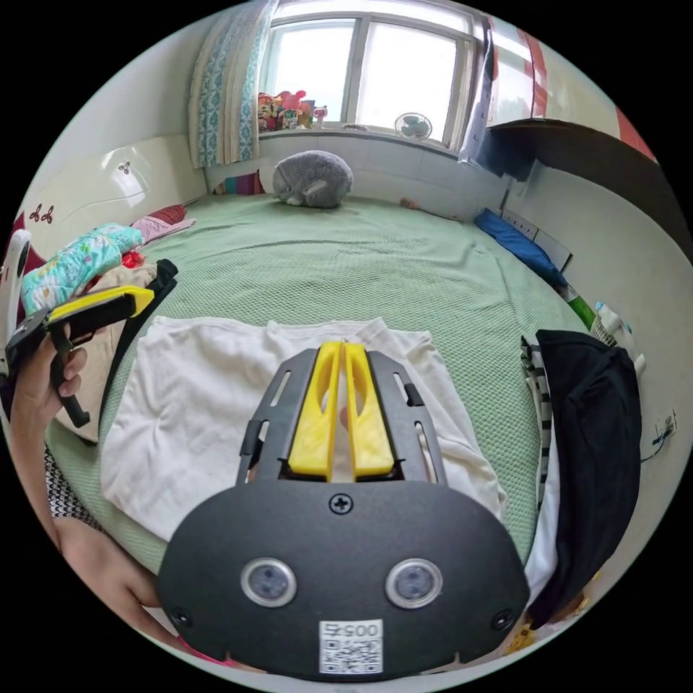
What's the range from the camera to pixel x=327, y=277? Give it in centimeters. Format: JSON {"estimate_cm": 40.9}
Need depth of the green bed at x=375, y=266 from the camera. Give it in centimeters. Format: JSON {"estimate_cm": 45.5}
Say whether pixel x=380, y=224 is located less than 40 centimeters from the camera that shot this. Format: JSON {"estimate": false}
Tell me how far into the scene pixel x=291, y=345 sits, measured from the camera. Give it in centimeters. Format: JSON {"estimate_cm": 28.8}
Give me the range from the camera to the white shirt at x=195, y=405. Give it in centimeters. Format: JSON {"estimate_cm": 21.6}
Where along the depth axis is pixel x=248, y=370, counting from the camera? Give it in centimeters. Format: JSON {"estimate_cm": 25.7}
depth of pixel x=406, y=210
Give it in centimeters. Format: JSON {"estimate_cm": 104.9}
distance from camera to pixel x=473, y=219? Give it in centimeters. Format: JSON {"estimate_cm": 117.6}
